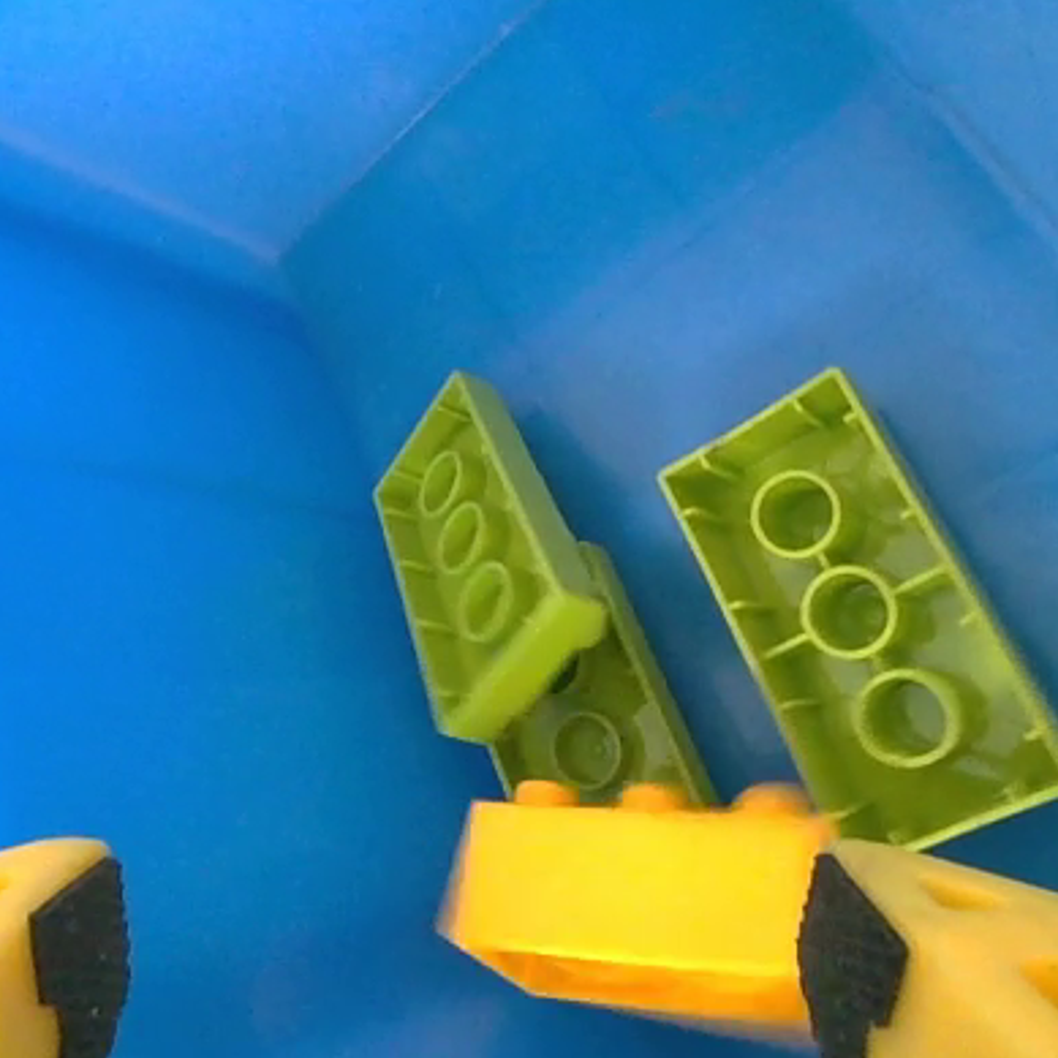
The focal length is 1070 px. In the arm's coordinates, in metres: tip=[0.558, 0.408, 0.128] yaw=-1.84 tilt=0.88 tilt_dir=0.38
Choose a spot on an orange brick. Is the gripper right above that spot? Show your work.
Orange brick: at (626, 901)
Spot straight below the gripper: (705, 832)
Error right in the picture ≈ -0.010 m
Error up in the picture ≈ -0.009 m
Picture right, in the arm's axes = (cos(yaw), sin(yaw)) = (cos(-1.84), sin(-1.84)) = (-0.266, -0.964)
Picture up, in the arm's axes = (-sin(yaw), cos(yaw)) = (0.964, -0.266)
Move = error right × picture right + error up × picture up = -0.010 × (-0.266, -0.964) + (-0.009) × (0.964, -0.266) = (-0.006, 0.012) m
Target = tip + move = (0.558, 0.408) + (-0.006, 0.012) = (0.552, 0.420) m
Length of the move = √((-0.006)² + 0.012²) = 0.013 m
Lined up (within 0.02 m)? 0.013 < 0.02, so yes
